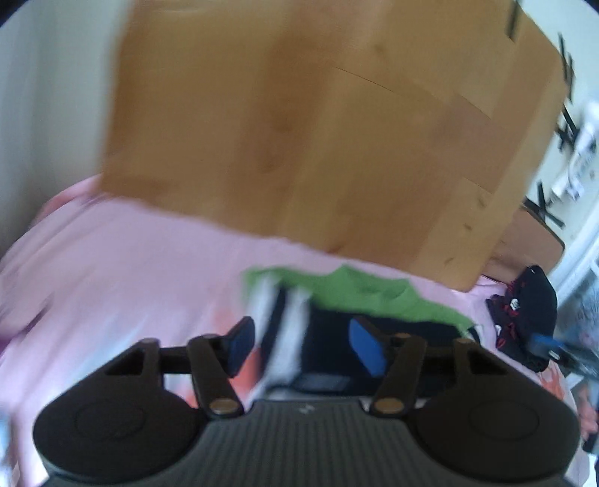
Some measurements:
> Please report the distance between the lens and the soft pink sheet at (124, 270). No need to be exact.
Around 29 cm
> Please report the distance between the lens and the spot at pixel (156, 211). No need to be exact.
Around 40 cm
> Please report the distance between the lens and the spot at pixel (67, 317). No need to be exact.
Around 20 cm
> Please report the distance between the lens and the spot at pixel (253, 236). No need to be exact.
Around 45 cm
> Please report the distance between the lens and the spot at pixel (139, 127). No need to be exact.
Around 33 cm
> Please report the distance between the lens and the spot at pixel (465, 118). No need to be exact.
Around 35 cm
